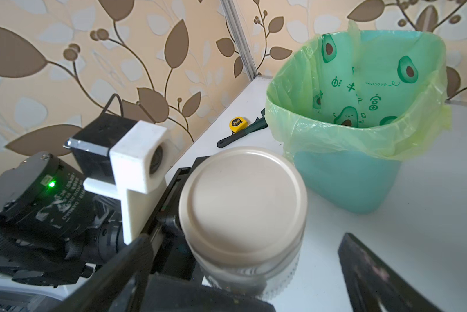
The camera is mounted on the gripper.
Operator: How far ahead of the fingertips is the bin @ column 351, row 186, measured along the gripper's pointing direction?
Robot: 19.3 centimeters.
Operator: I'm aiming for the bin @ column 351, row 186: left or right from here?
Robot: Right.
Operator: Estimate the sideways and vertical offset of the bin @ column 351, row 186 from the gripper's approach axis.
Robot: 17.9 centimeters to the right / 13.0 centimeters down.
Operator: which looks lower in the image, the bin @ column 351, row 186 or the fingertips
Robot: The fingertips.
